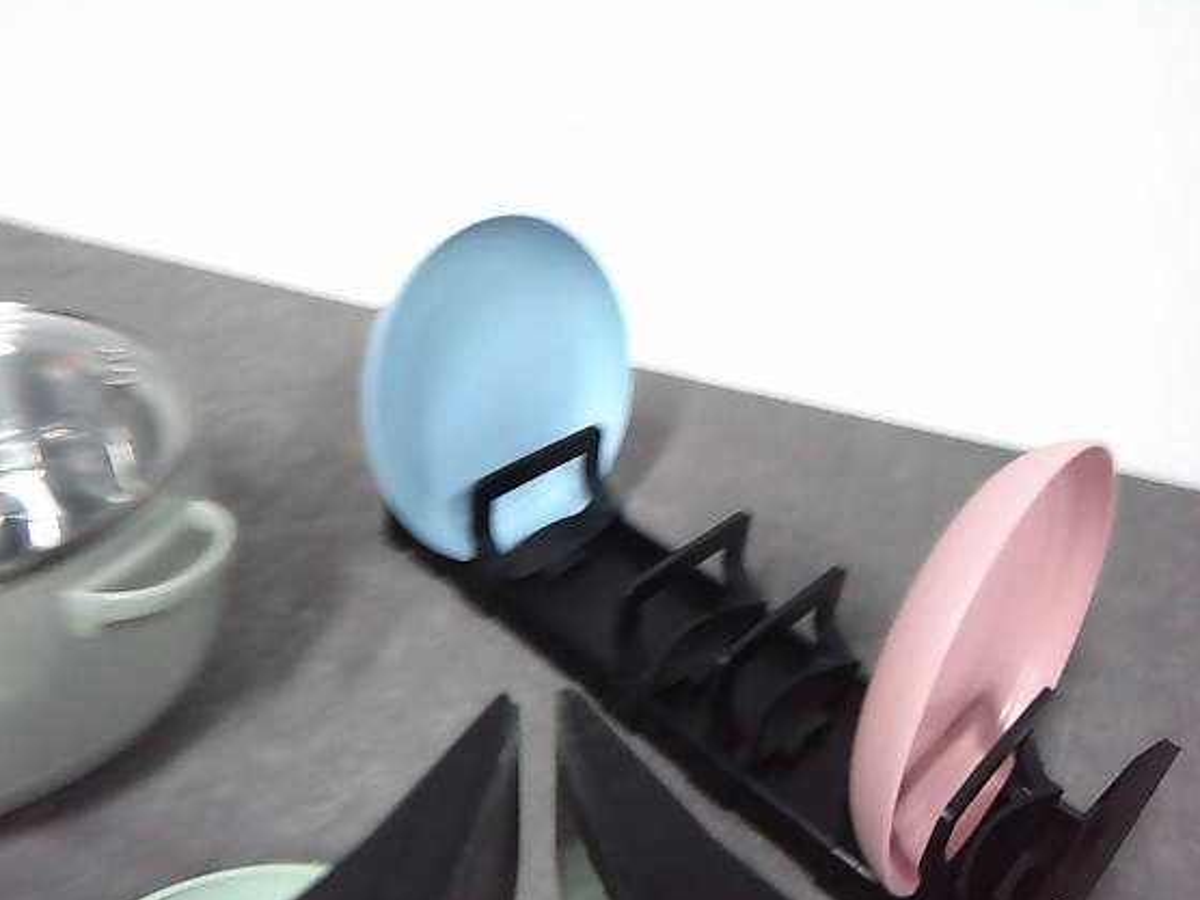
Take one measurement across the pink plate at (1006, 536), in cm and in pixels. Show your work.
Actual size ≈ 17.8 cm
Edge pixels: (869, 862), (1078, 444)
Size in pixels = sqrt((1078 - 869)^2 + (862 - 444)^2) = 467 px
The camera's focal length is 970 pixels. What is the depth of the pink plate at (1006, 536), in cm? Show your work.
Depth = focal length * actual size / size in pixels = 970 * 17.8 / 467 = 37.0 cm
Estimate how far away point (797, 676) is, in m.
0.507
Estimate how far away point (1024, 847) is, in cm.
44.7
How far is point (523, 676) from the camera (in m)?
0.525
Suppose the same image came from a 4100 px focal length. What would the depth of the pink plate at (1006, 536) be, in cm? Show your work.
Depth = focal length * actual size / size in pixels = 4100 * 17.8 / 467 = 156.3 cm
